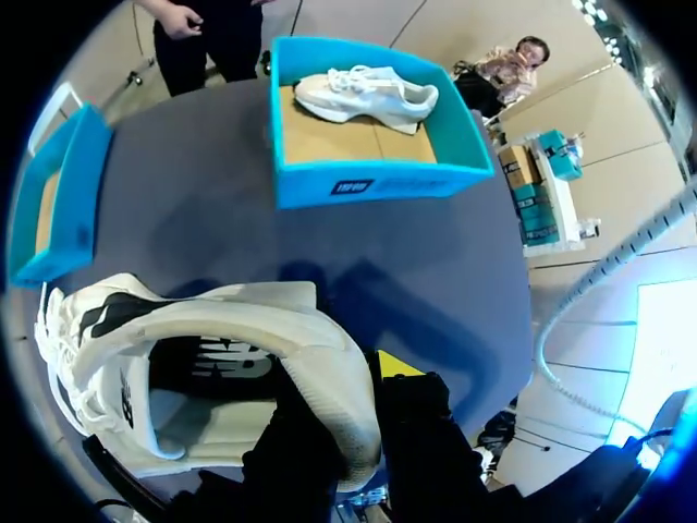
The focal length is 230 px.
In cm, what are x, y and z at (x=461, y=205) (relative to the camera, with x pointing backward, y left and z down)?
(-49.9, -23.2, -14.9)

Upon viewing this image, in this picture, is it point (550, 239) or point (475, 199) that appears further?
point (550, 239)

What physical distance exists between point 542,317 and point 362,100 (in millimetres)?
2052

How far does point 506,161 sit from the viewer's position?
4.000 ft

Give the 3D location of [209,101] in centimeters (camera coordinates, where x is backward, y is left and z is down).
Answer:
(-29.5, 31.7, -34.1)

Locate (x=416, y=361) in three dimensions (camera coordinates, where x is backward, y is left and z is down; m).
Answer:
(-0.418, -0.104, 0.184)

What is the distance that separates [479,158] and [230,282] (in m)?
0.495

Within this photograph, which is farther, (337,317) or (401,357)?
(401,357)

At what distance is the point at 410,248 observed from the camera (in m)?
0.431

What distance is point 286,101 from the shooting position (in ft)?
1.157

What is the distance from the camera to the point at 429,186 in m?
0.382

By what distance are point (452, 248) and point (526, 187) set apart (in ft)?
3.976

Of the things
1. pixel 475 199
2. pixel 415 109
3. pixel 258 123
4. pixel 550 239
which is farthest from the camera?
pixel 550 239

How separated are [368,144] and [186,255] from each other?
15.39 inches

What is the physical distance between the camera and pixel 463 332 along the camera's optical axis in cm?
47.0

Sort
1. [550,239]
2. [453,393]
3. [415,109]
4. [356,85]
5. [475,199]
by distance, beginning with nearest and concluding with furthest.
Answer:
1. [356,85]
2. [415,109]
3. [453,393]
4. [475,199]
5. [550,239]

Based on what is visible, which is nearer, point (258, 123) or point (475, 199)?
point (258, 123)

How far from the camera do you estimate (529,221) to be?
1219 mm

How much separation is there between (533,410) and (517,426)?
267 mm

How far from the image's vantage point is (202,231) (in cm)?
29.5

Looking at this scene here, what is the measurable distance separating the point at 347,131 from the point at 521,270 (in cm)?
61.5

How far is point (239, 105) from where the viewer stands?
0.321 meters

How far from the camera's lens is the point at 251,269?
12.72 inches
